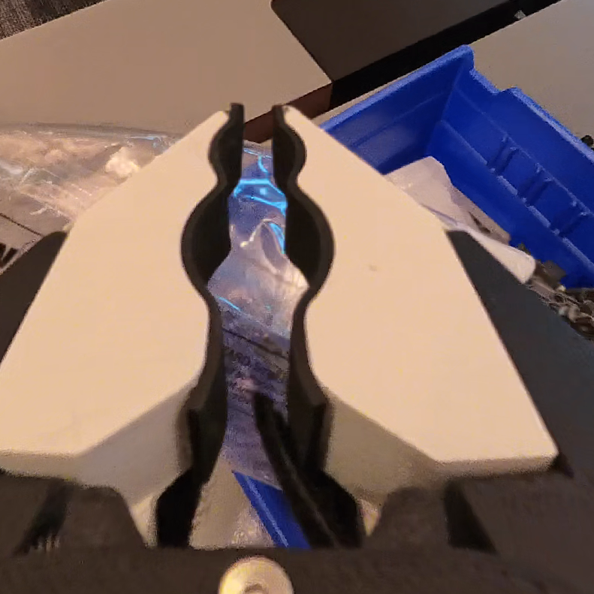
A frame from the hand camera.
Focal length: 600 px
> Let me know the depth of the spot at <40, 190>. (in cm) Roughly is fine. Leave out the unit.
31
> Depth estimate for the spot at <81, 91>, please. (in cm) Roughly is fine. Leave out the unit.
40
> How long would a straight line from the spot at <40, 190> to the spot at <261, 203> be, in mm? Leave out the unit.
134
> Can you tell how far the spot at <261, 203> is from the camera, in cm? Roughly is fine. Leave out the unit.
26
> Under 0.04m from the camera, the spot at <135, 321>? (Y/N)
N
